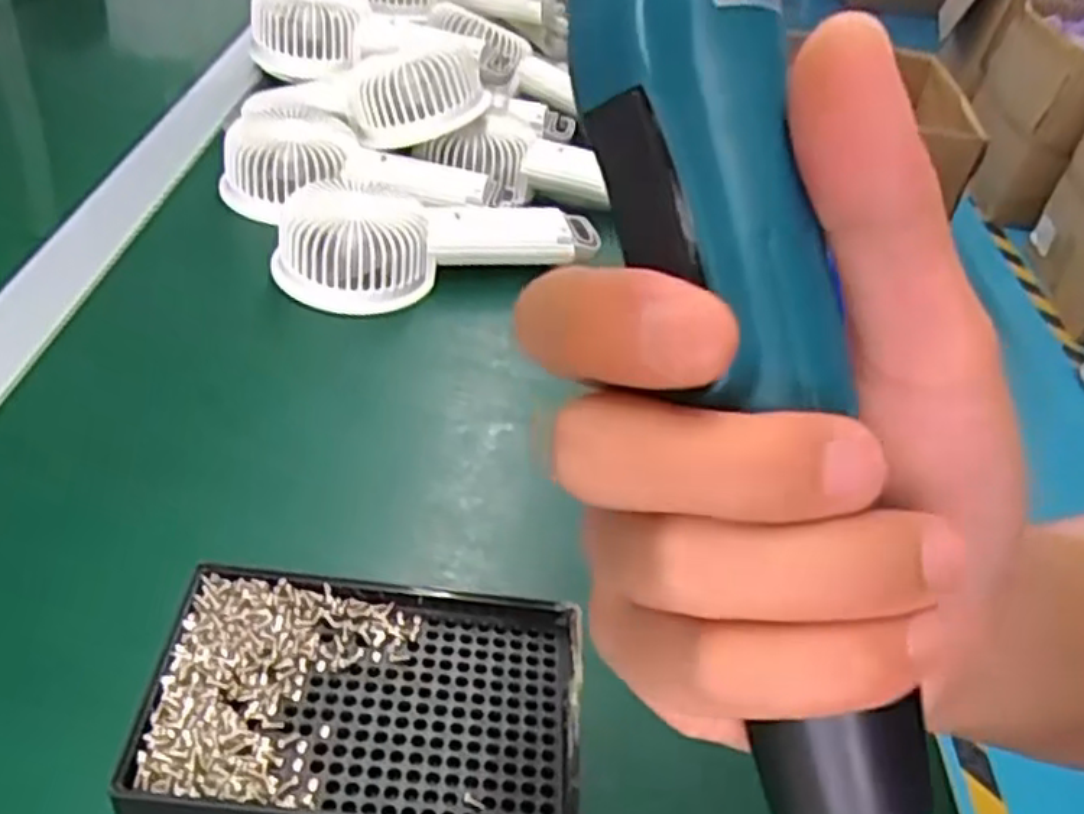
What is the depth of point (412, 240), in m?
0.48
